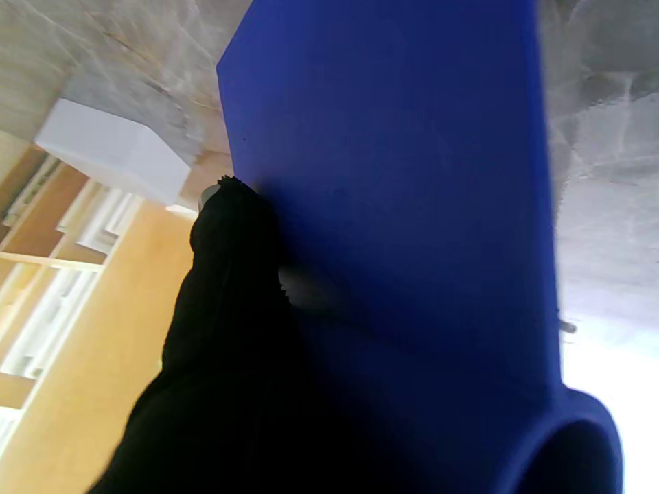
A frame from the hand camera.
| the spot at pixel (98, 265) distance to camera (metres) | 0.38 |
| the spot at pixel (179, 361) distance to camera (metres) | 0.07 |
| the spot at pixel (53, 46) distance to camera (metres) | 0.16 |
